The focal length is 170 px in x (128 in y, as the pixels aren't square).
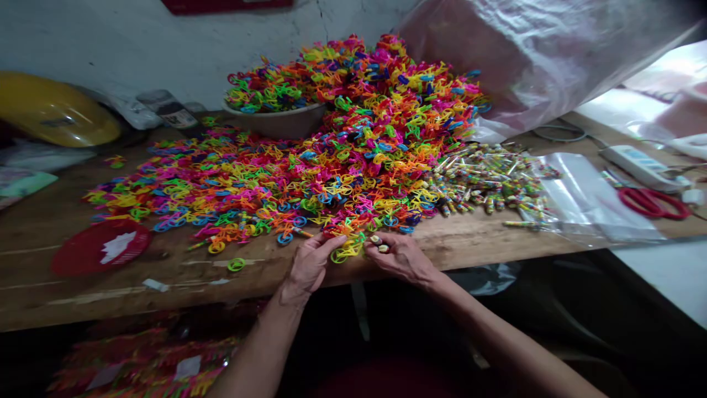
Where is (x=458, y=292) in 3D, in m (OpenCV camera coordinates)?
(0.129, 0.162, 0.222)

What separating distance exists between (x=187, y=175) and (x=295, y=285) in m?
0.491

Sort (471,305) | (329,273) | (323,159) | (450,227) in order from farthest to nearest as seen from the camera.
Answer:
1. (323,159)
2. (450,227)
3. (329,273)
4. (471,305)

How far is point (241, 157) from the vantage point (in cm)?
48.7

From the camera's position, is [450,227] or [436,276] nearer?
[436,276]

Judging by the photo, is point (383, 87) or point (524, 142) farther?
point (524, 142)

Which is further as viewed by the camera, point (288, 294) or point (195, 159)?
point (195, 159)

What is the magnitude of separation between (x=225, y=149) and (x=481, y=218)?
2.446 ft

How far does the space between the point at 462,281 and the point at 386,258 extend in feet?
1.820

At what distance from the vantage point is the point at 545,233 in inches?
13.88

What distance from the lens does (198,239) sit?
15.22 inches

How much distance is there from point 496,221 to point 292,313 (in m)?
0.432

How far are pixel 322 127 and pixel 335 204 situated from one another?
0.363 metres

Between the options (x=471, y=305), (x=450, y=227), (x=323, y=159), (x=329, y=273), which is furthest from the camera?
(x=323, y=159)

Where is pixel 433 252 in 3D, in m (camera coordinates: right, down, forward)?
(0.150, 0.144, 0.341)

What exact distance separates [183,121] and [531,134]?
110.2cm

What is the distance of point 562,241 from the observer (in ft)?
1.122

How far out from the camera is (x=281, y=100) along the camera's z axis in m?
0.436

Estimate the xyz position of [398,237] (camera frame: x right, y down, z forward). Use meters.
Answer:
(0.062, 0.081, 0.264)

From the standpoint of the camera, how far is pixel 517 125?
415 mm

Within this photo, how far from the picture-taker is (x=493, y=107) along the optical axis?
428 millimetres

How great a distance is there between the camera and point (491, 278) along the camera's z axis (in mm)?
562

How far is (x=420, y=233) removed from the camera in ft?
1.204
